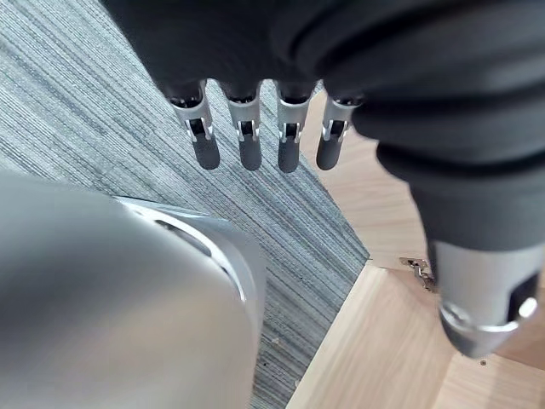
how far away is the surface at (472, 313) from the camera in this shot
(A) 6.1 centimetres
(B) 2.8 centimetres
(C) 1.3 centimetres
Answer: A
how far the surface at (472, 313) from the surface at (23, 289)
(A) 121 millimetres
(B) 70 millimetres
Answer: A
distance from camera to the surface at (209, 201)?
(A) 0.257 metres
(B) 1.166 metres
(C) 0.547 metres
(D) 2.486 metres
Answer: C
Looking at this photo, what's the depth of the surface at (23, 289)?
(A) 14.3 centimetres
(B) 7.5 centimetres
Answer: B
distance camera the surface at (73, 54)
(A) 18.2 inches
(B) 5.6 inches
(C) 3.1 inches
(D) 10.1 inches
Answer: A
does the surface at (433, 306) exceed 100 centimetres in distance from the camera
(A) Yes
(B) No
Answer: B
